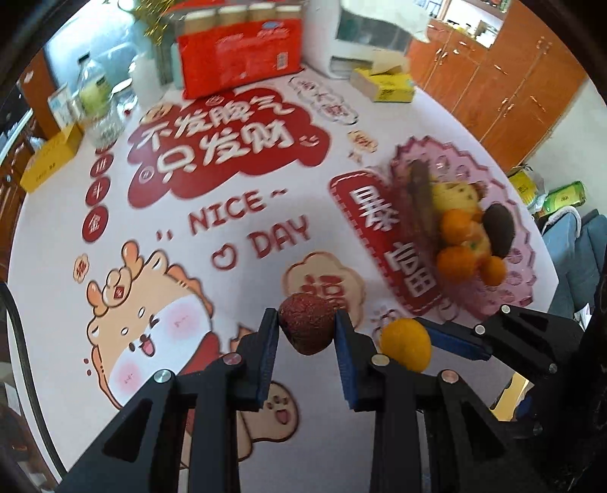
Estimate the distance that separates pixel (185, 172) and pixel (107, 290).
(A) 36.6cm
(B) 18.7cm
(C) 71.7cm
B
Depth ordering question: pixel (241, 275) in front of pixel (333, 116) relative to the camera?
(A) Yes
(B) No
A
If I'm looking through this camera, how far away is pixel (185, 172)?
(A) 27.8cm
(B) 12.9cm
A
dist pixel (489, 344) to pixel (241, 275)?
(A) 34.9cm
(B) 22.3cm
B
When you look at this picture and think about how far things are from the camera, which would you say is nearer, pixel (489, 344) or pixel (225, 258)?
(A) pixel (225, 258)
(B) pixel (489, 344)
B
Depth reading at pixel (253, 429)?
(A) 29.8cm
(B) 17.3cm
B
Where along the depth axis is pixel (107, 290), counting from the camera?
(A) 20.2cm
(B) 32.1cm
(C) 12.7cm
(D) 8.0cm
A
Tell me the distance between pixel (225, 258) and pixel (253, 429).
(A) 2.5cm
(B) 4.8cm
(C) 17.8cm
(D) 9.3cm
C
